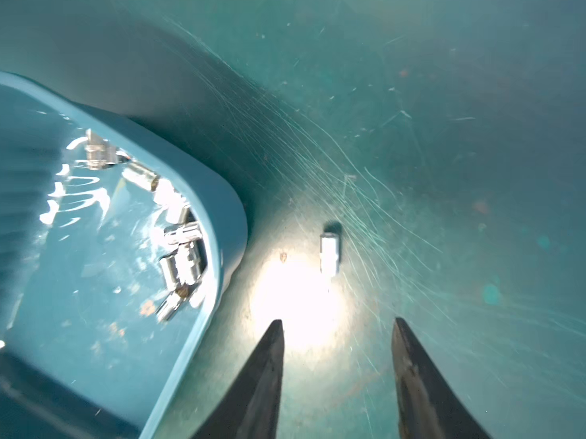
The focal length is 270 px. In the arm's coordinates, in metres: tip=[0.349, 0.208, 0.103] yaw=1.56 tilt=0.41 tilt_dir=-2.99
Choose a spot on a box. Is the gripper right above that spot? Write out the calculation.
Box: at (33, 292)
Where the gripper would land: (340, 268)
Offset right in the image ≈ -0.230 m
Offset up in the image ≈ -0.027 m
Image right, in the arm's axes = (cos(yaw), sin(yaw)) = (cos(1.56), sin(1.56)) = (0.011, 1.000)
Image up, in the arm's axes = (-sin(yaw), cos(yaw)) = (-1.000, 0.011)
Move = offset right × image right + offset up × image up = -0.230 × (0.011, 1.000) + (-0.027) × (-1.000, 0.011) = (0.024, -0.230) m
Goal = tip + move = (0.349, 0.208) + (0.024, -0.230) = (0.373, -0.022) m
Length of the move = √(0.024² + (-0.230)²) = 0.231 m
Lined up (within 0.02 m)? 0.231 ≥ 0.02, so no
